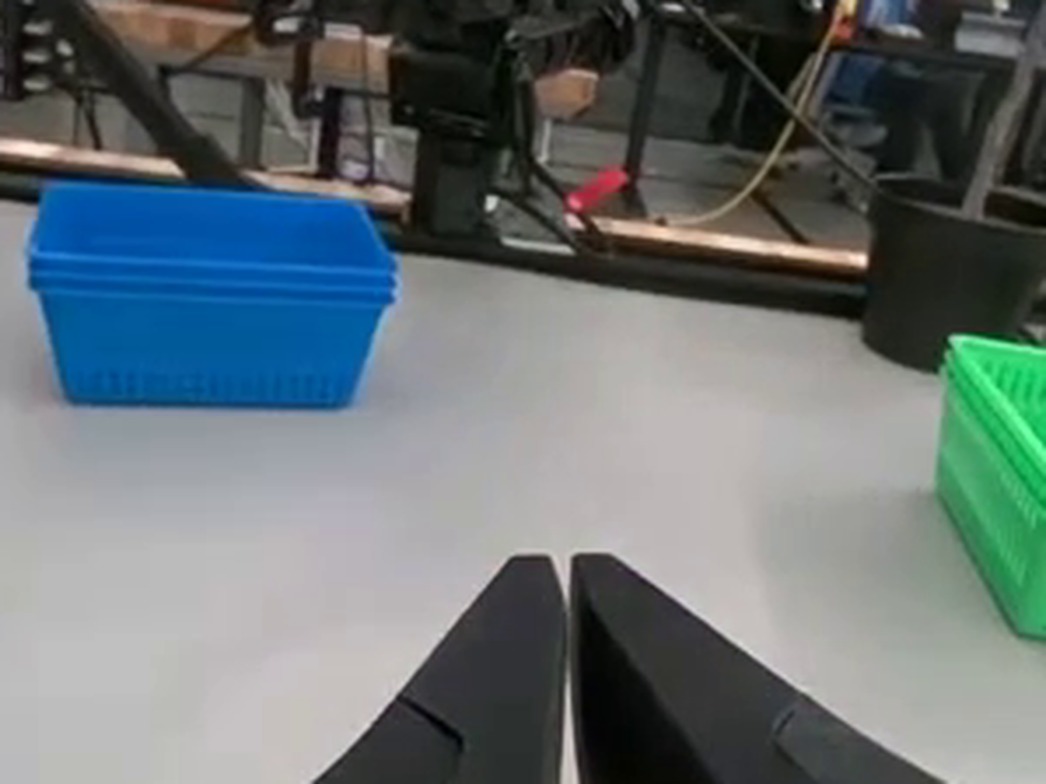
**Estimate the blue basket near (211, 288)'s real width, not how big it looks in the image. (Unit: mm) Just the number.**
146

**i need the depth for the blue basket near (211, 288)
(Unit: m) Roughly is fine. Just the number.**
0.47

